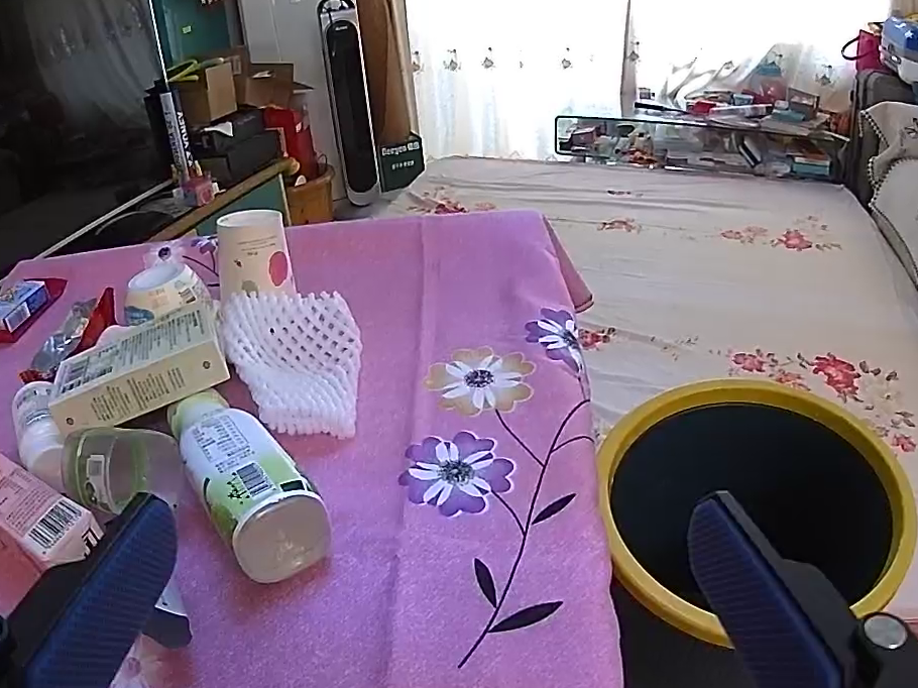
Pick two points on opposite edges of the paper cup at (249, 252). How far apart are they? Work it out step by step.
True size ~ 5.7 cm
Edge pixels: (217, 254), (287, 250)
Size in pixels = sqrt((287 - 217)**2 + (254 - 250)**2) = 70 px
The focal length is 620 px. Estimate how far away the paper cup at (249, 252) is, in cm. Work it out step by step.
Depth = focal length * true size / size in pixels = 620 * 5.7 / 70 = 50.5 cm
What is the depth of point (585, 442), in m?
0.36
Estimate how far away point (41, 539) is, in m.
0.26
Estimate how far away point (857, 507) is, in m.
0.36
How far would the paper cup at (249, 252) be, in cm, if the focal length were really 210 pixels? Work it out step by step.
Depth = focal length * true size / size in pixels = 210 * 5.7 / 70 = 17.1 cm
